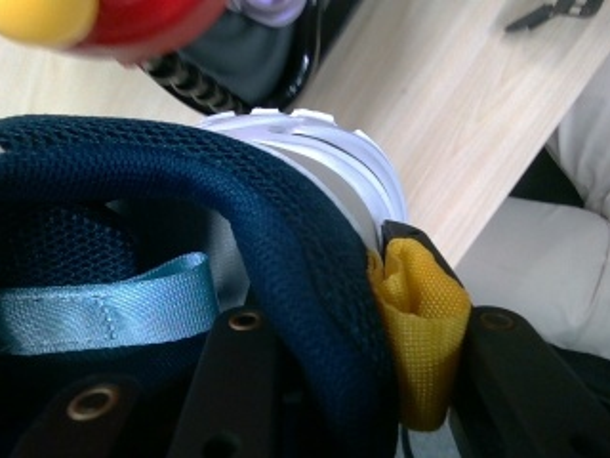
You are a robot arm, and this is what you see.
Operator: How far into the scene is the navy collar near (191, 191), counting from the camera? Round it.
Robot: 0.08 m
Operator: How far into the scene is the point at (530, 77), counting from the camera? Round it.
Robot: 0.41 m
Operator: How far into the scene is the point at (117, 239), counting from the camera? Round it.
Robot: 0.09 m
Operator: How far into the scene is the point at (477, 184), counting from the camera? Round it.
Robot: 0.43 m
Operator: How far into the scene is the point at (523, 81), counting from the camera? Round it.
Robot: 0.41 m
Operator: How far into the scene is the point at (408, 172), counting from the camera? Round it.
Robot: 0.44 m
